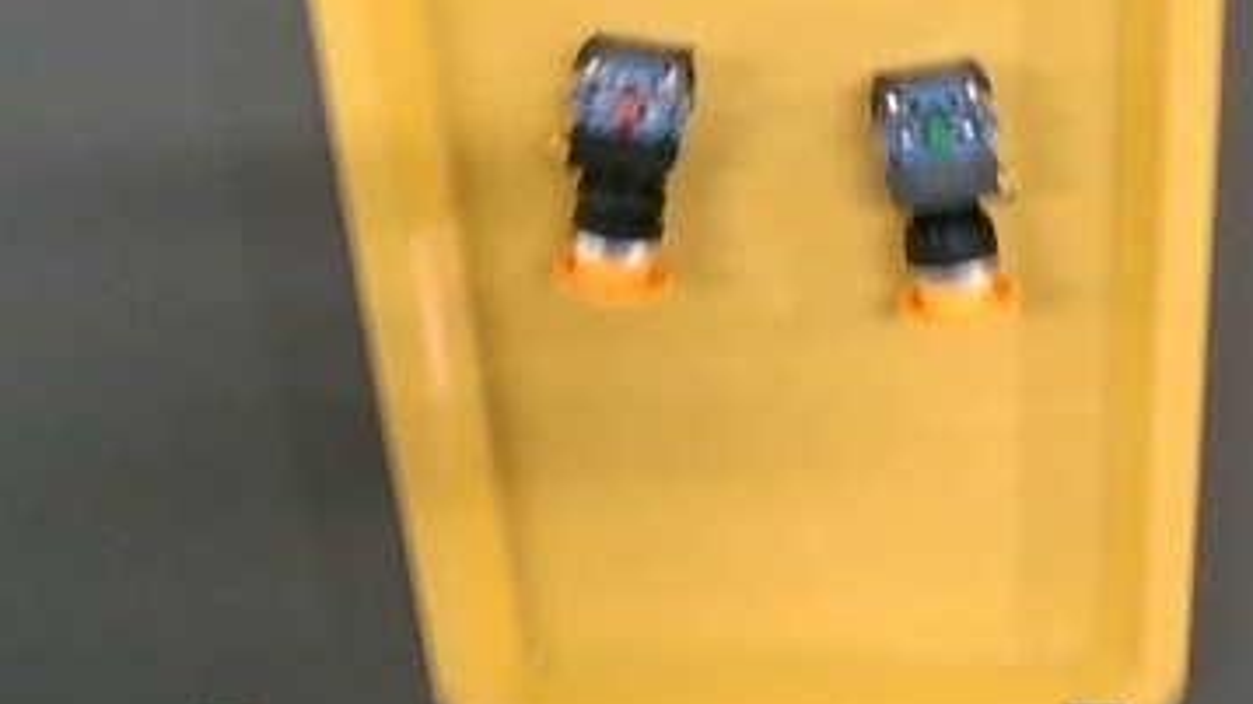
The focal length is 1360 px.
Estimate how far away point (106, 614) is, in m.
0.53
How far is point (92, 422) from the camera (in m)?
0.49
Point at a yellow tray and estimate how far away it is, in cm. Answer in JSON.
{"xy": [743, 520], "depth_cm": 49.0}
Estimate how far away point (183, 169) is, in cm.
45.8
